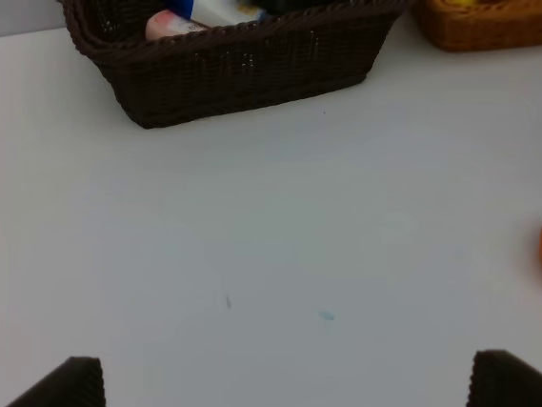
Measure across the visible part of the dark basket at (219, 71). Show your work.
True span ≈ 25.4 cm
Opposite edges: (95, 63), (372, 63)
Apparent span = 372 − 95 = 277 px
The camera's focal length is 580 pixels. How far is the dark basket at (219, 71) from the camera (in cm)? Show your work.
Distance from the camera = focal length × true span / apparent span = 580 × 25.4 / 277 = 53.2 cm
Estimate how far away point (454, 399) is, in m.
0.388
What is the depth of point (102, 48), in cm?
45.0
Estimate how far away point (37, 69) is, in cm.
58.2
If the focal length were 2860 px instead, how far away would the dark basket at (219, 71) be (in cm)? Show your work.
Distance from the camera = focal length × true span / apparent span = 2860 × 25.4 / 277 = 262.3 cm
